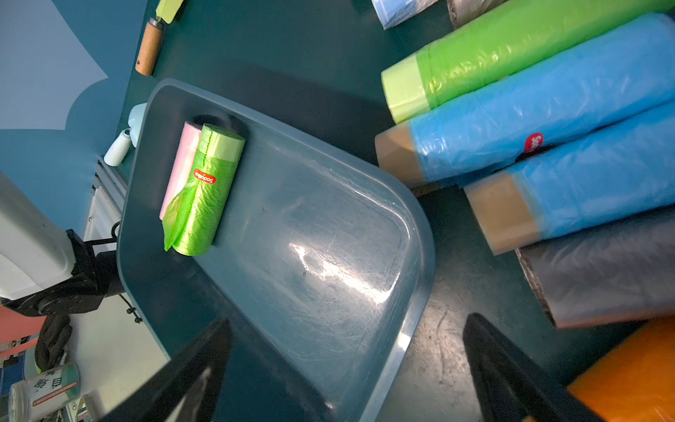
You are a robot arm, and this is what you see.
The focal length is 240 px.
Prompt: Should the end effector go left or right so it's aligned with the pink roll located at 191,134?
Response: left

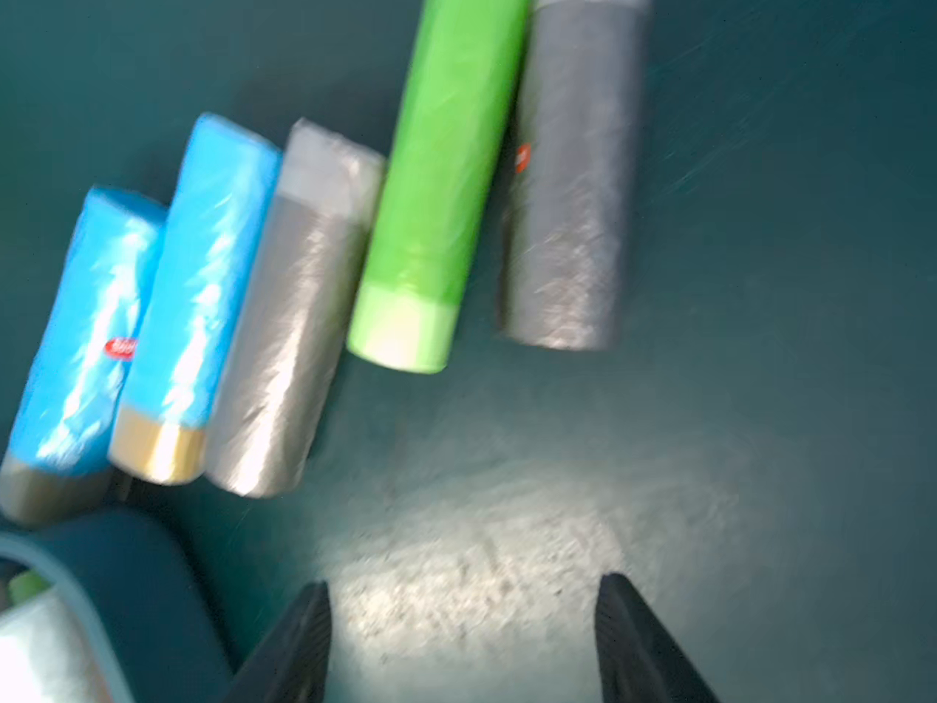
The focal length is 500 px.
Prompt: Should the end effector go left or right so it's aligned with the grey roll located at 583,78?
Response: right

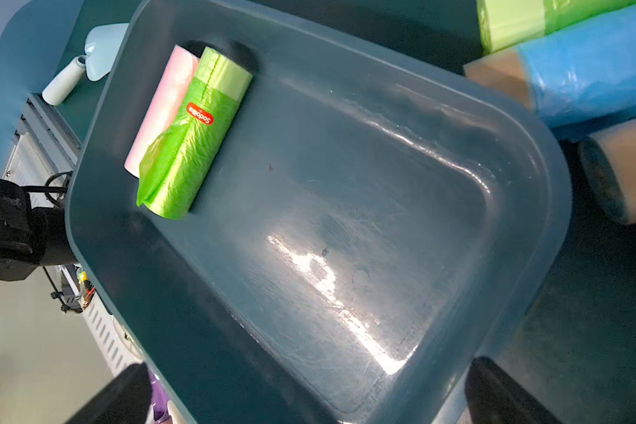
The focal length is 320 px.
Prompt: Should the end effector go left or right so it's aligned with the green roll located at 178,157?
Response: left

